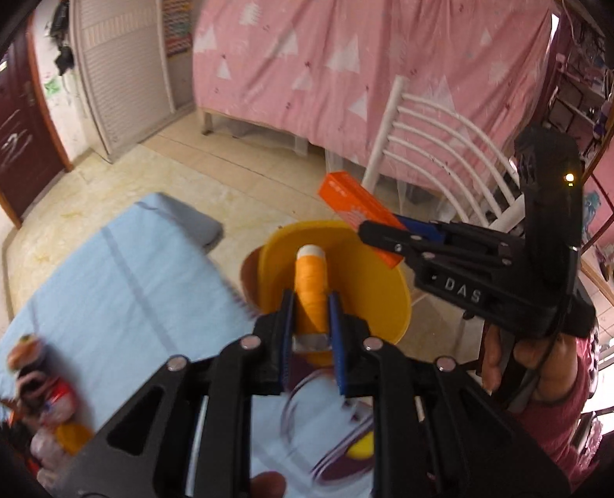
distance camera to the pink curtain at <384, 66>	84.1 cm
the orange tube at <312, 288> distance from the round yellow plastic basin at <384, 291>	30.7 cm
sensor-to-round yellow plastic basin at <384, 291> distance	38.8 cm
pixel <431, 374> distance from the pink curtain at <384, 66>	122.9 cm
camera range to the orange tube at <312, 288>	11.5 cm
